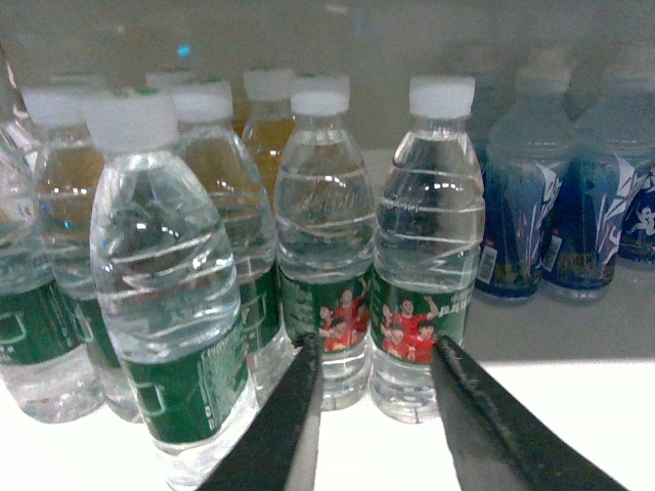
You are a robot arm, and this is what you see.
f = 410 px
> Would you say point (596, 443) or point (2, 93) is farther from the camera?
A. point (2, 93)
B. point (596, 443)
A. point (2, 93)
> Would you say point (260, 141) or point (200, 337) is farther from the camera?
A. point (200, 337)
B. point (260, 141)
B. point (260, 141)
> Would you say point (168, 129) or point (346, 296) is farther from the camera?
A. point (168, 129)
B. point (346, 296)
B. point (346, 296)
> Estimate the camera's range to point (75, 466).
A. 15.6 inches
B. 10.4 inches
B. 10.4 inches
